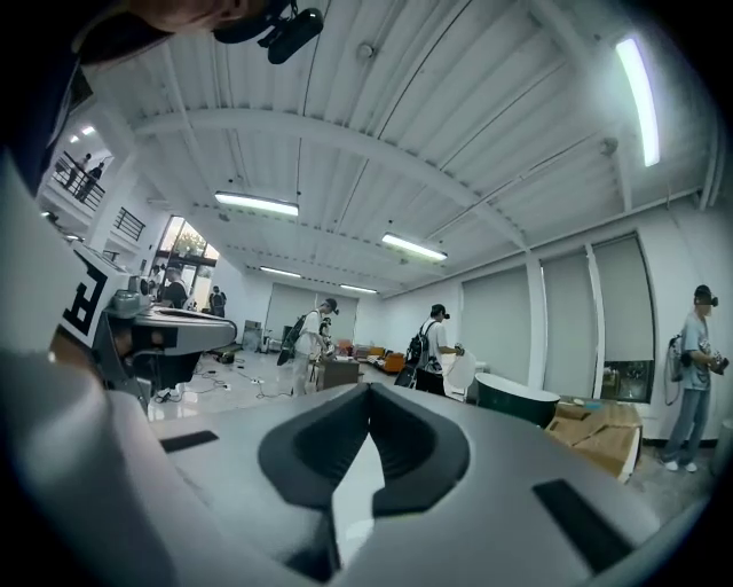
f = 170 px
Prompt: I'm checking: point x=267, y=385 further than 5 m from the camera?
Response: no

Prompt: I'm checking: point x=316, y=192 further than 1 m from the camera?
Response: yes

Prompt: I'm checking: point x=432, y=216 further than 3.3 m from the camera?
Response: no

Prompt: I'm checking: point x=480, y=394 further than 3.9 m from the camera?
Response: no

